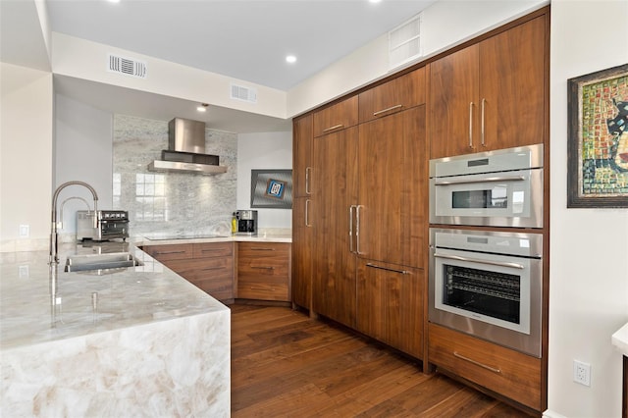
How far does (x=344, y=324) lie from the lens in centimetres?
322

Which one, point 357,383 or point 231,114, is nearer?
point 357,383

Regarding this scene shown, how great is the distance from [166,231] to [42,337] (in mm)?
3671

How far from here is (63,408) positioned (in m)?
0.84

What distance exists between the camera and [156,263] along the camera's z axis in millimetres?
2006

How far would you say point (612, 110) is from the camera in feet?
5.25

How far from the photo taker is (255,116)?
13.2ft

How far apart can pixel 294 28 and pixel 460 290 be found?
7.79 feet

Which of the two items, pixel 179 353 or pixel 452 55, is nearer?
pixel 179 353

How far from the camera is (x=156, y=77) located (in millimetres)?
3244

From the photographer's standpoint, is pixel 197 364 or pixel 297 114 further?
pixel 297 114

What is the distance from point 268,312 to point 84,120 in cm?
298

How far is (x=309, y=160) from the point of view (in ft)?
12.2

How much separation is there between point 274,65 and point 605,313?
321cm

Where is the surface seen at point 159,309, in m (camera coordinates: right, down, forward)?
(-0.51, 0.33, 1.10)

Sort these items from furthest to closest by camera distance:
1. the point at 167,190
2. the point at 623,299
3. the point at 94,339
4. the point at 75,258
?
the point at 167,190, the point at 75,258, the point at 623,299, the point at 94,339

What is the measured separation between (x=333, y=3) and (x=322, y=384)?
269 centimetres

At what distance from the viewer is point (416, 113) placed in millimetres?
2553

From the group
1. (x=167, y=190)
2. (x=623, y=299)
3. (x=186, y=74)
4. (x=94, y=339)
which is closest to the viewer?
(x=94, y=339)

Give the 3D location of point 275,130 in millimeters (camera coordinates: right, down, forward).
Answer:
(-552, -1124, 4719)

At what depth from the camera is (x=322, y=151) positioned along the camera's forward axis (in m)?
3.53

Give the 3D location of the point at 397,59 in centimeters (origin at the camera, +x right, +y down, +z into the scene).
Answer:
(67, -119, 263)

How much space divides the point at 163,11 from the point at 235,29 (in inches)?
21.1
